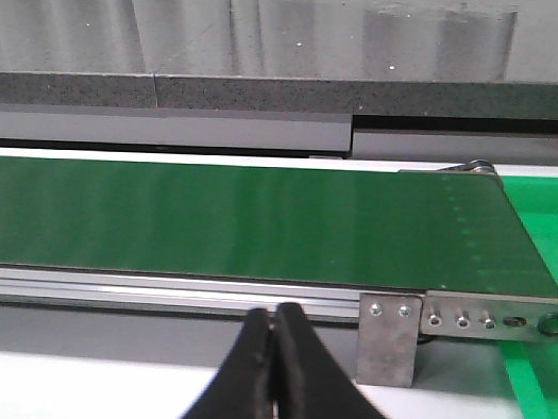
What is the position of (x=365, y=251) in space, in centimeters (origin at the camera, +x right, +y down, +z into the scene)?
(5.3, 2.6, 32.3)

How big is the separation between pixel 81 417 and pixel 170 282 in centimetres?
9.2

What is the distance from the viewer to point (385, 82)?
549 millimetres

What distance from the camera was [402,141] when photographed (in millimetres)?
600

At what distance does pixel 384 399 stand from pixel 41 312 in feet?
0.810

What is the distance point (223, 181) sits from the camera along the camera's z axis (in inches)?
15.92

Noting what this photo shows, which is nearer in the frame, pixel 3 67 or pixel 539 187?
pixel 539 187

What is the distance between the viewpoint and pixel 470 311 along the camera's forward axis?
28.6 cm

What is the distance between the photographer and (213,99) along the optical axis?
0.578 meters

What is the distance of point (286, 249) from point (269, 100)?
0.938 feet

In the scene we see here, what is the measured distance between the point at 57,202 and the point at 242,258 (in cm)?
15.4

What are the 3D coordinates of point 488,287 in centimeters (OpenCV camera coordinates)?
(11.5, 4.3, 29.2)

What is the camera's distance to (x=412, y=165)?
1.955 feet

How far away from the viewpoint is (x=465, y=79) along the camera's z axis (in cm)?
54.8

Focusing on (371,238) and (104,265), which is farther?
(371,238)

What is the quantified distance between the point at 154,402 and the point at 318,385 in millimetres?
261

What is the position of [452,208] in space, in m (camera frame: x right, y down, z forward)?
(0.120, 0.000, 0.367)

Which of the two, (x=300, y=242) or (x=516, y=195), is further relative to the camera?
(x=516, y=195)

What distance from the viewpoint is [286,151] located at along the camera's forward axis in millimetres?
621

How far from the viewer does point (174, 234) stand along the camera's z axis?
0.340m

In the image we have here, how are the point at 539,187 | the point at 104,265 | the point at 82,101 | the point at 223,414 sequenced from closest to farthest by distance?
the point at 223,414 < the point at 104,265 < the point at 539,187 < the point at 82,101

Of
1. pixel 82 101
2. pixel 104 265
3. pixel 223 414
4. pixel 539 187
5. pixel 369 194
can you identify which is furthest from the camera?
pixel 82 101
